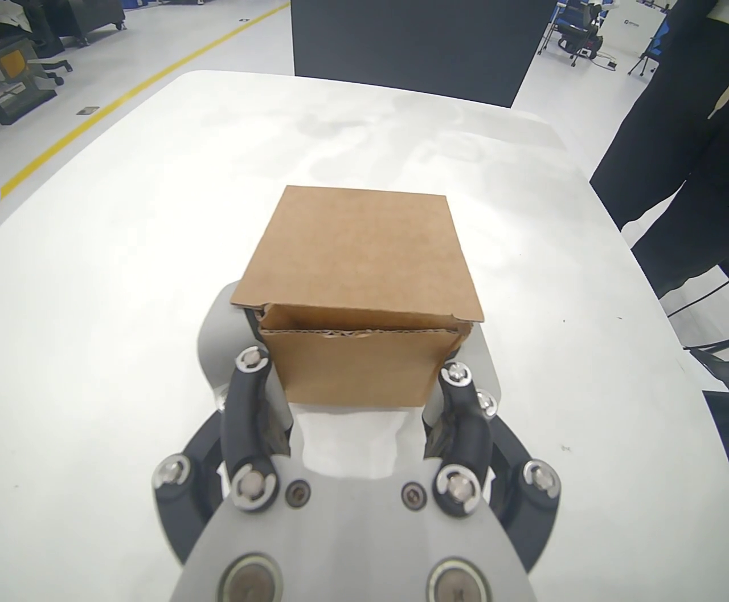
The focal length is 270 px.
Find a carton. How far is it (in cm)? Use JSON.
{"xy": [359, 257], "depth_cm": 10.5}
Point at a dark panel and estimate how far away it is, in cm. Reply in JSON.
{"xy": [411, 45], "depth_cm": 76.8}
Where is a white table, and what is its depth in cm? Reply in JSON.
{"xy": [113, 228], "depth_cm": 22.2}
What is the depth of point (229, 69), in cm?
214.6
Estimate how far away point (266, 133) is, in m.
0.321
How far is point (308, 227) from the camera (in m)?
0.117
